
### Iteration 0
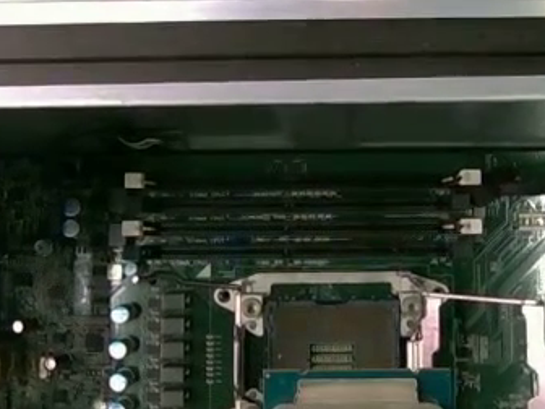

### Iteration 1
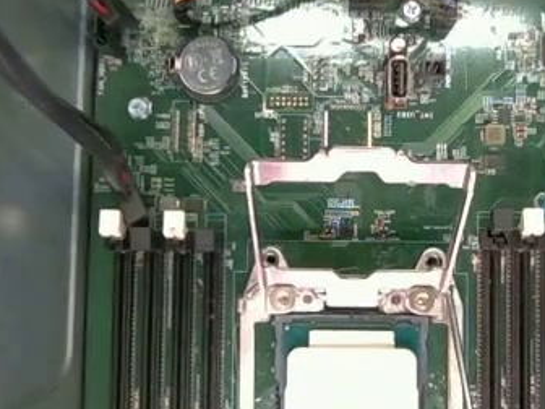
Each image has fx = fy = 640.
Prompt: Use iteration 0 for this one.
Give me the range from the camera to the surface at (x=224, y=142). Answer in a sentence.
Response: Along the camera's viewing axis, the surface at (x=224, y=142) is 29.1cm out.

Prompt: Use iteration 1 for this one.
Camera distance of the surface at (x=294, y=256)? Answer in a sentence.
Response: Measured from the camera, the surface at (x=294, y=256) is 22.2cm away.

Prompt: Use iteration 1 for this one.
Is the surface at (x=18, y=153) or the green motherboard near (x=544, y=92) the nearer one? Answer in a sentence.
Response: Out of the surface at (x=18, y=153) and the green motherboard near (x=544, y=92), closest to the camera is the surface at (x=18, y=153).

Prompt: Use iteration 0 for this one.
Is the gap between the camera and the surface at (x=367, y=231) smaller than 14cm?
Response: No.

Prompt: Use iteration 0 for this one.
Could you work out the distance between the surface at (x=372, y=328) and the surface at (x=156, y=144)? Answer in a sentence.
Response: The surface at (x=156, y=144) lies at a distance from the surface at (x=372, y=328) of about 12.3cm.

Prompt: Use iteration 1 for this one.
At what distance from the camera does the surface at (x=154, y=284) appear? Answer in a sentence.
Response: Judging by eye, the surface at (x=154, y=284) is 22.1cm from the camera.

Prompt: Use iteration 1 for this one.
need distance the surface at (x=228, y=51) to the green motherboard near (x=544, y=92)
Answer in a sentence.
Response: In the real scene, the surface at (x=228, y=51) and the green motherboard near (x=544, y=92) are separated by 11.1cm, point to point.

